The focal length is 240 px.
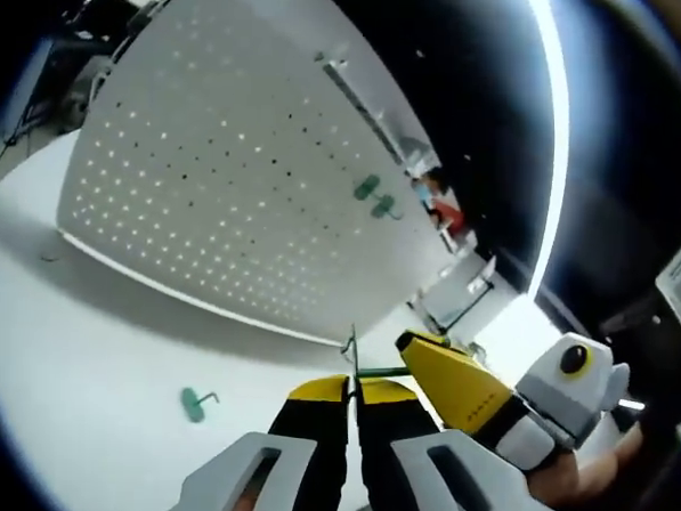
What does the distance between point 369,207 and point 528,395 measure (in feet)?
1.051

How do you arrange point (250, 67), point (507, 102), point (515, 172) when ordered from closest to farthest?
1. point (250, 67)
2. point (507, 102)
3. point (515, 172)

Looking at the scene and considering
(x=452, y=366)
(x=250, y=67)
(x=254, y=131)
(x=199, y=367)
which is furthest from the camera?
(x=199, y=367)

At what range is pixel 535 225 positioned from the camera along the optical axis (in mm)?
2734

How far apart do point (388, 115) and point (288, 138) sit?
3.027m

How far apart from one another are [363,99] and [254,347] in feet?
7.733

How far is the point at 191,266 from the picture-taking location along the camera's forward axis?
0.981 feet

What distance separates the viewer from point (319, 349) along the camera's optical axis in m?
0.538

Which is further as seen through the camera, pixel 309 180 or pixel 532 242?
pixel 532 242

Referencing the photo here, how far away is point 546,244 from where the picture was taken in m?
2.319

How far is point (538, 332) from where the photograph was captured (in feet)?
11.693

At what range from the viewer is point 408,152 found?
281.9 centimetres

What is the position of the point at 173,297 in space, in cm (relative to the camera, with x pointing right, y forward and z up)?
(-26.2, 31.1, -6.3)

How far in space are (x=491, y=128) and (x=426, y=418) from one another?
3.019 m

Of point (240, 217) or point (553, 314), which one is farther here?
point (553, 314)

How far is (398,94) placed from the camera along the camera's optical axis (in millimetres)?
2542

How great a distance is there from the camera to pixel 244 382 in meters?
0.305

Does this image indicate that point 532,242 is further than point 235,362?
Yes

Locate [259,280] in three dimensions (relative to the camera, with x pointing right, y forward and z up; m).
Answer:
(-0.128, 0.369, -0.038)

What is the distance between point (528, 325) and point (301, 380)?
532.1 cm

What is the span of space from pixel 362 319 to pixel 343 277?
0.178m

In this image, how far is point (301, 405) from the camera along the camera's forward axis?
0.248 ft

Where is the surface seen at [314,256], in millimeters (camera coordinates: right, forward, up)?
(-42, 383, -1)
